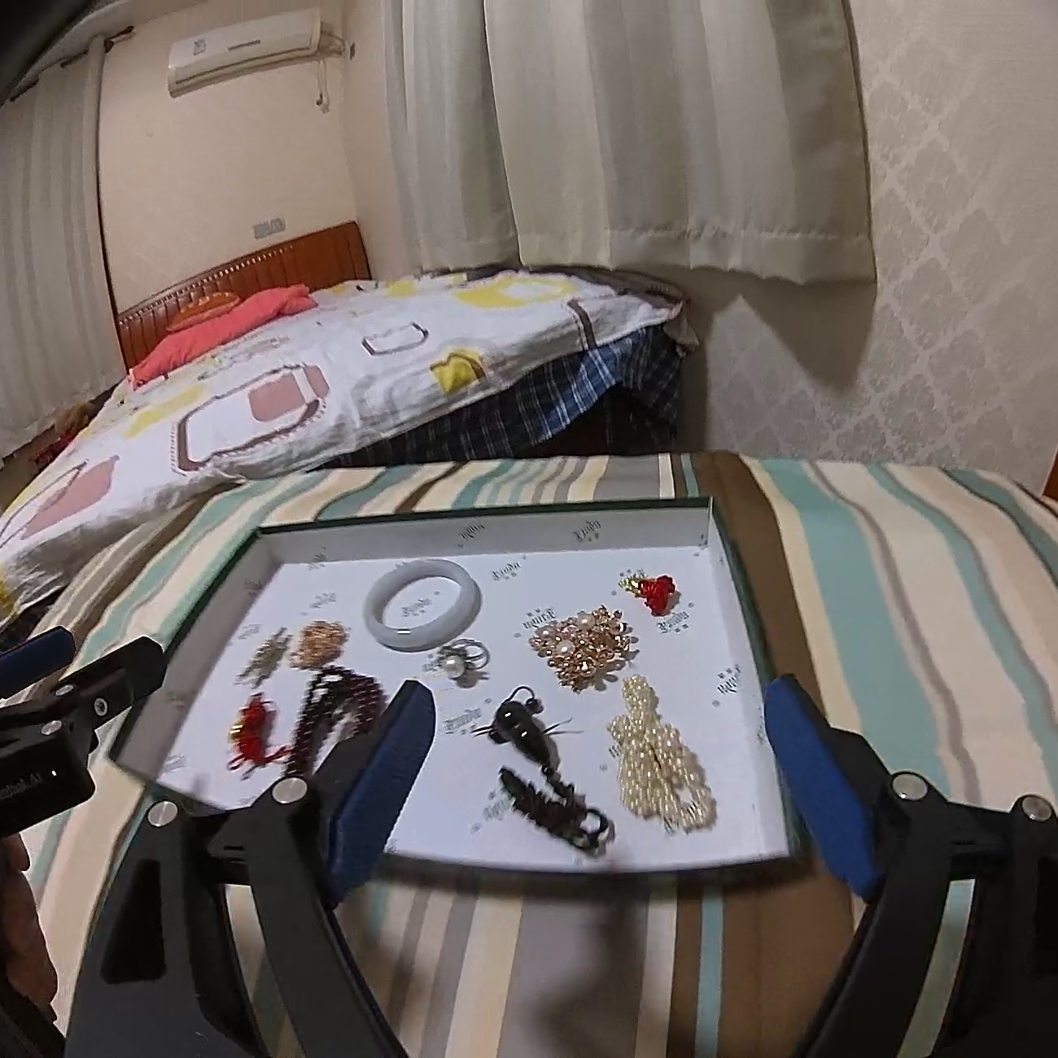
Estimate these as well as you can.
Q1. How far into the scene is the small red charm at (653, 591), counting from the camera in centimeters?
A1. Approx. 26.2 cm

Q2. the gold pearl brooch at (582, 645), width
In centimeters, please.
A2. Approx. 4.4 cm

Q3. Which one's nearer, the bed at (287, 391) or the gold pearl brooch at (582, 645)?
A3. The gold pearl brooch

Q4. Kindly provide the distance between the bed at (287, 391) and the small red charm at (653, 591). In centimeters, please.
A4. Approx. 69.0 cm

